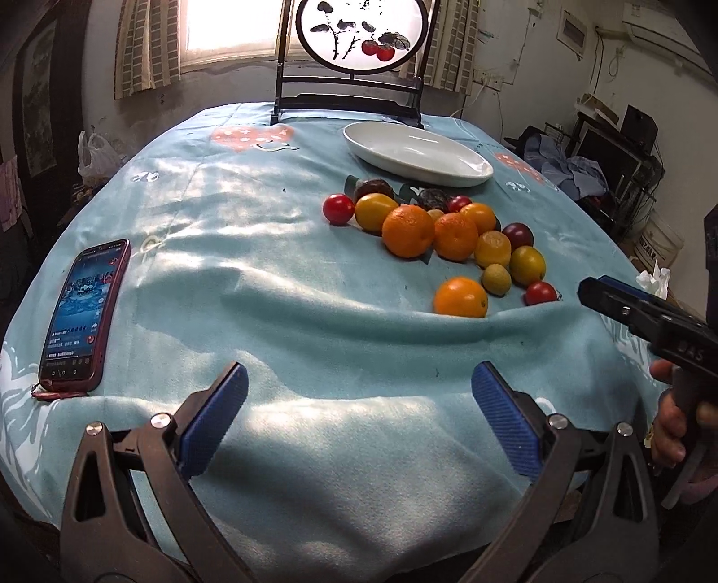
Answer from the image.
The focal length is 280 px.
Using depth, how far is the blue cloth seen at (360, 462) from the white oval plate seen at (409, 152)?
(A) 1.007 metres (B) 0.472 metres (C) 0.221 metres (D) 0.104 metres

B

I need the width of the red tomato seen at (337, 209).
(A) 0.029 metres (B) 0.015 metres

A

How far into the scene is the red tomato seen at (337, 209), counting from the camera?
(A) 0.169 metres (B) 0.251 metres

B

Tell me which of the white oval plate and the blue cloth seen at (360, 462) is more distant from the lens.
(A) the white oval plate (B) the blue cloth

A

